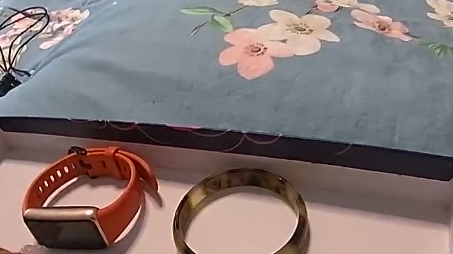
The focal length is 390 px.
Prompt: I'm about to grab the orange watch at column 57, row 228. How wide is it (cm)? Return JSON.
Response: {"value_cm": 6.6}

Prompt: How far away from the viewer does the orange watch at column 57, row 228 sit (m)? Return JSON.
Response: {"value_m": 0.182}

